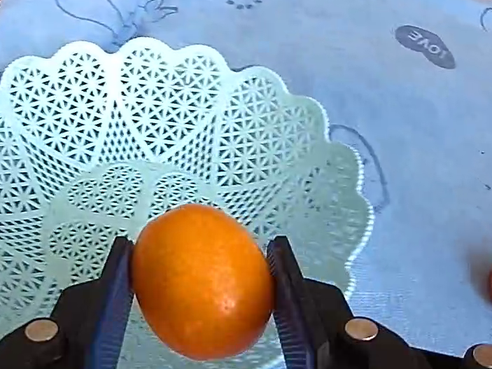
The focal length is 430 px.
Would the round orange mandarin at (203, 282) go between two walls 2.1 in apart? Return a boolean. true
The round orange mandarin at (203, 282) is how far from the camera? 99 mm
